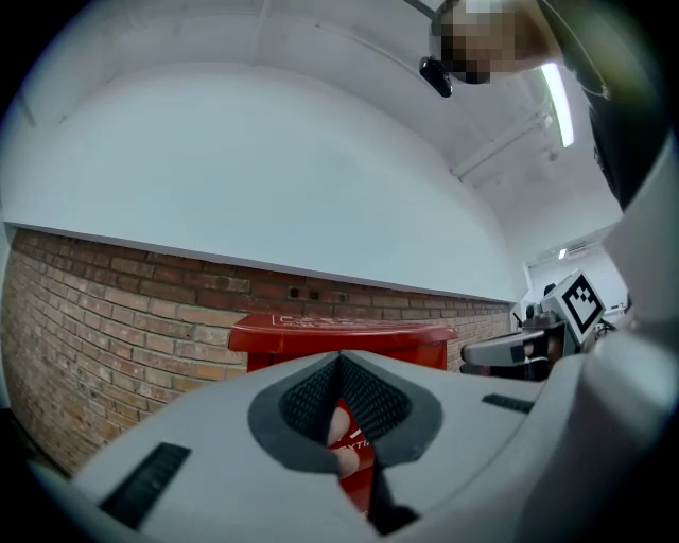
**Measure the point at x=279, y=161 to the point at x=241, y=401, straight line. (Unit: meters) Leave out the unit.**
0.676

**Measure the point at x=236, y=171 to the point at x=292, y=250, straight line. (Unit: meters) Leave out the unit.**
0.345

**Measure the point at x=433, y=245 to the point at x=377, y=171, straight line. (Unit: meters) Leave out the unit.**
0.493

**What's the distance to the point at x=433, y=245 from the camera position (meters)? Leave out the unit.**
0.789

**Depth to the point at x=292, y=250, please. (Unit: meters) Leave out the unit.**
0.454

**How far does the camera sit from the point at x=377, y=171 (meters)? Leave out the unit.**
0.733

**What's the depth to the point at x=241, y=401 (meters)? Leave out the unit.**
0.046

